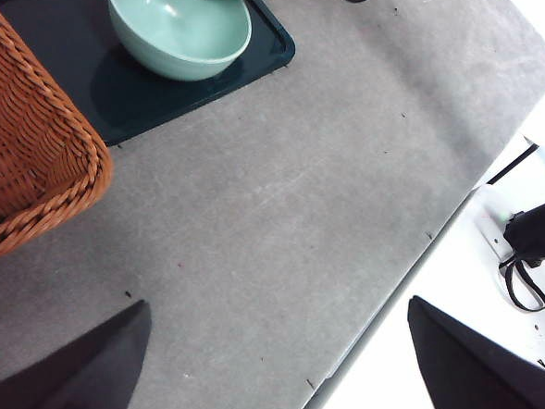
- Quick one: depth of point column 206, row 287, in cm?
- Its depth is about 33 cm.
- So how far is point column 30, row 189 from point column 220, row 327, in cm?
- The distance is about 17 cm.
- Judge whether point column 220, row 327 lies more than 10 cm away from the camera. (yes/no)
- yes
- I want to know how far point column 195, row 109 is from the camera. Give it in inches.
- I'd say 16 in.
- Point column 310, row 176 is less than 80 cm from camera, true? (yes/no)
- yes
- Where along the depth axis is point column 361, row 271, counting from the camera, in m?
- I'd estimate 0.40 m.
